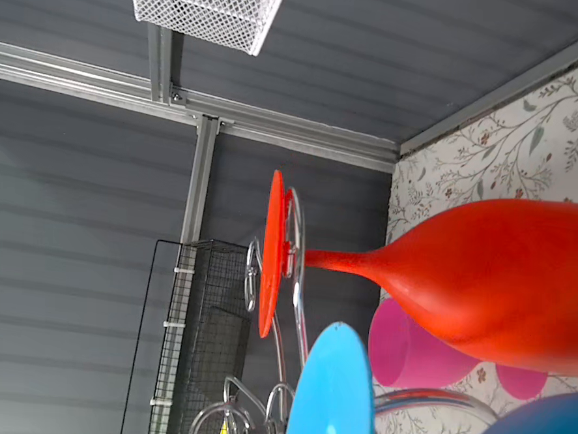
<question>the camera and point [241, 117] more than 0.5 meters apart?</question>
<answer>Yep.</answer>
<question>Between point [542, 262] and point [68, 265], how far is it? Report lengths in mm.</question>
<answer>740 millimeters.</answer>
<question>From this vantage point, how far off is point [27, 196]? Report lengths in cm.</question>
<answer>74 centimeters.</answer>
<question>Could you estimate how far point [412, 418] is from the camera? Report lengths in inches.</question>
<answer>26 inches.</answer>
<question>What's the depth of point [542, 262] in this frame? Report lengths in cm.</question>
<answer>19 centimeters.</answer>
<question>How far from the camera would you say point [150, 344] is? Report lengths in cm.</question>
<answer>76 centimeters.</answer>
